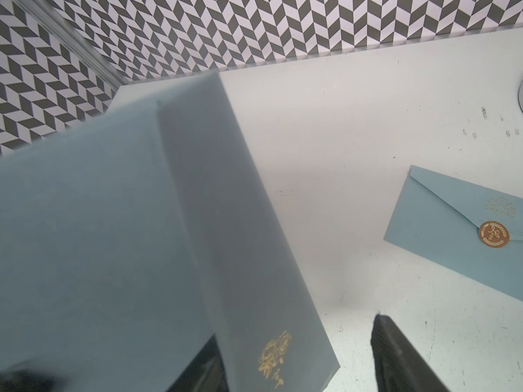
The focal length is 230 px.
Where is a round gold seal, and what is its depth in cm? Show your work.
Position in the image: (493, 234)
Edge pixels: (482, 242), (505, 227)
Span in the image = sqrt((505 - 482)^2 + (242 - 227)^2) = 27 px
Physical span ≈ 3.0 cm
Depth = focal length * physical span / span in the image = 230 * 3.0 / 27 = 25.6 cm
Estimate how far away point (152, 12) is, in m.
0.450
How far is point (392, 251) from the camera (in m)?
0.290
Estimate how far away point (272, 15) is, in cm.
41.8
